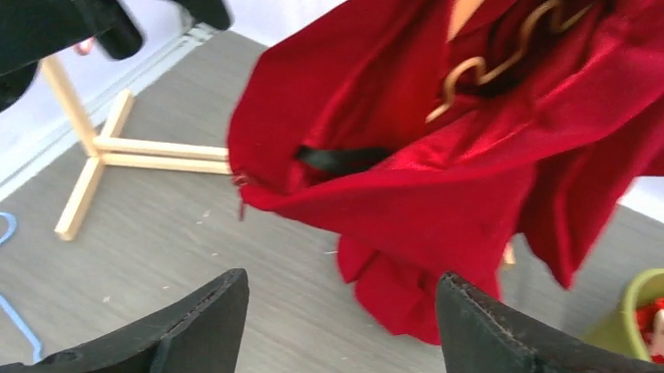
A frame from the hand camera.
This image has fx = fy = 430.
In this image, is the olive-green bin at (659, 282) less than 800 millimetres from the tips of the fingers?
yes
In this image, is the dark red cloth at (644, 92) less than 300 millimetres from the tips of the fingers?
yes
